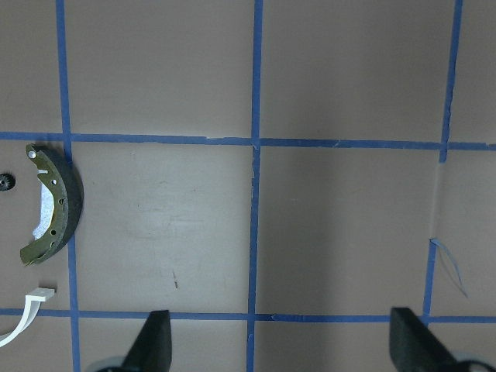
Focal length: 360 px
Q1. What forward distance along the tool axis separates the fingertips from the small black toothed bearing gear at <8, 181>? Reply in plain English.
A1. Moving straight along its axis, the tool tip reaches the level of the small black toothed bearing gear at <8, 181> after 0.299 metres.

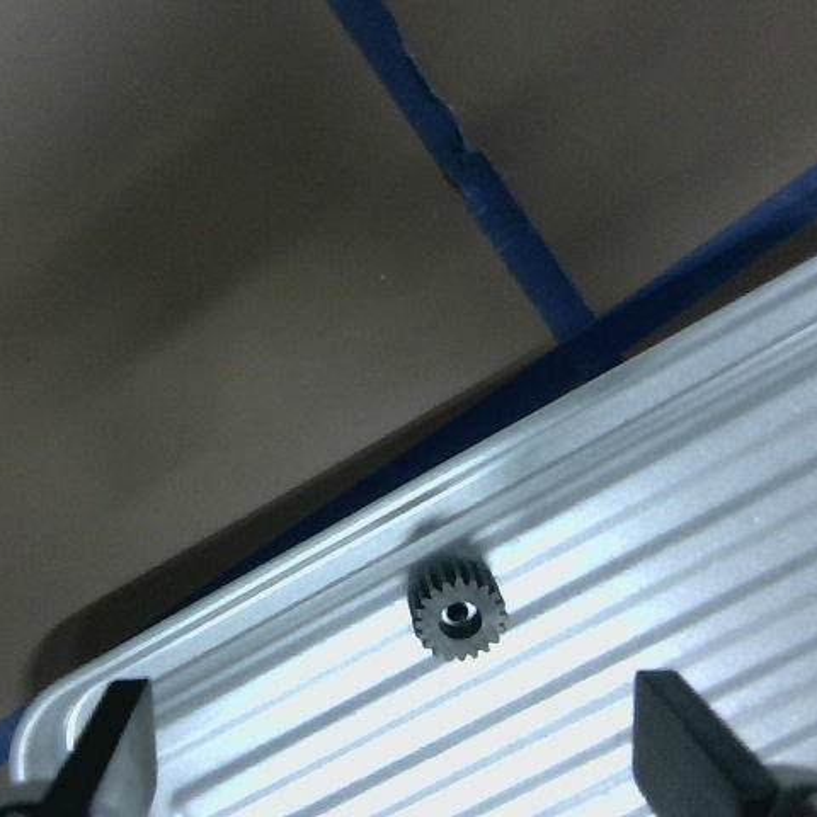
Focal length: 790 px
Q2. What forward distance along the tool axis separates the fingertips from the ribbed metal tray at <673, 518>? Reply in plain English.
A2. Moving straight along its axis, the tool tip reaches the level of the ribbed metal tray at <673, 518> after 0.027 metres.

